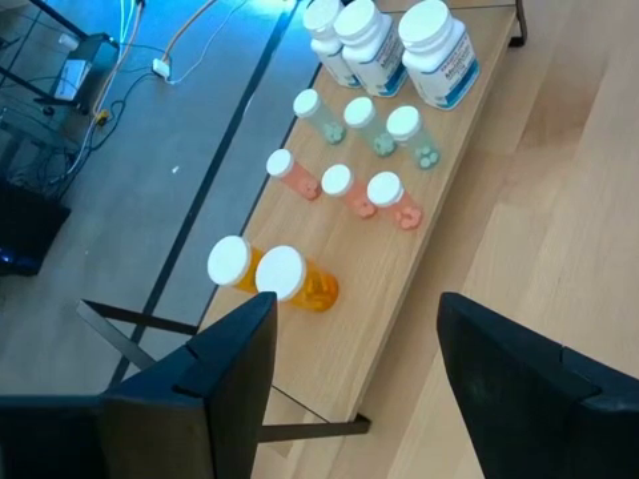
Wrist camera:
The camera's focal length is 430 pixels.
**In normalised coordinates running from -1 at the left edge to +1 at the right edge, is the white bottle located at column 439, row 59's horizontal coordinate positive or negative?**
Positive.

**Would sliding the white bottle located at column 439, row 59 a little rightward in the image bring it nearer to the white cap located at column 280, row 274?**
No.

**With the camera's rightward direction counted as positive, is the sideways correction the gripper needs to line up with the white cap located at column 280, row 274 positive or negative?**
Negative.

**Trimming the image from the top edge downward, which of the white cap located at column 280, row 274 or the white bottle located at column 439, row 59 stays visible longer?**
The white cap.

